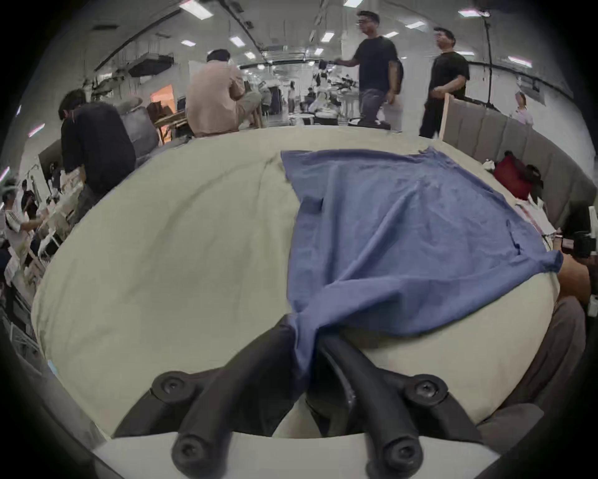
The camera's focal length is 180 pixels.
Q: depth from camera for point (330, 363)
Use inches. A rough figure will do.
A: Estimated at 3 in.
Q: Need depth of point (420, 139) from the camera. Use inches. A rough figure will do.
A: Estimated at 30 in.
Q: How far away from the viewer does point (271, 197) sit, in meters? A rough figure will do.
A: Looks like 0.27 m.
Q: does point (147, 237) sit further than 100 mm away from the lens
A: Yes
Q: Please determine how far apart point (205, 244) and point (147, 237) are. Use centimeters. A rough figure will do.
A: About 13 cm.
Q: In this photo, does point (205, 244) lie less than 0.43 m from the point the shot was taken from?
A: Yes
